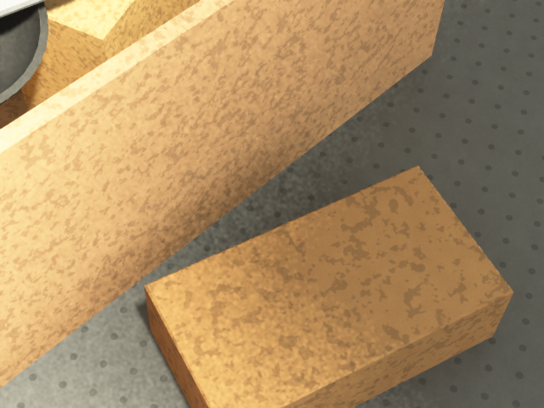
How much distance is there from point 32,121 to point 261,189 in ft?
0.495

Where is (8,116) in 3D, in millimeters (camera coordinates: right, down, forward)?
(-116, -38, 440)

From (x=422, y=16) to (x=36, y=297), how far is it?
205mm

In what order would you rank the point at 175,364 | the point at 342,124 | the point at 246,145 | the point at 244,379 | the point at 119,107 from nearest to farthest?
1. the point at 119,107
2. the point at 244,379
3. the point at 175,364
4. the point at 246,145
5. the point at 342,124

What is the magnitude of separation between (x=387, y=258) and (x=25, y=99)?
179 millimetres

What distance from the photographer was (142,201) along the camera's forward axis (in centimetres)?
36.0

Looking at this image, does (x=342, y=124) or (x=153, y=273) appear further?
(x=342, y=124)

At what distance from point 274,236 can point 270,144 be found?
5.2cm

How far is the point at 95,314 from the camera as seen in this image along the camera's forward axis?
1.281 feet

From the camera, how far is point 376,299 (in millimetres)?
356

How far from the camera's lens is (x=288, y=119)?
405mm

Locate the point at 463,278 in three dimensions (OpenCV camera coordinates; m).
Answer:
(0.069, 0.027, 0.362)

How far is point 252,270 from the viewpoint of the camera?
0.361m

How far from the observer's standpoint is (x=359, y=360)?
0.343 meters

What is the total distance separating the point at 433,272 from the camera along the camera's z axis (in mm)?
363

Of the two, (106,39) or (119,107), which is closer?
(119,107)

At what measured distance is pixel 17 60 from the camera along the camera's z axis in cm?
37.6
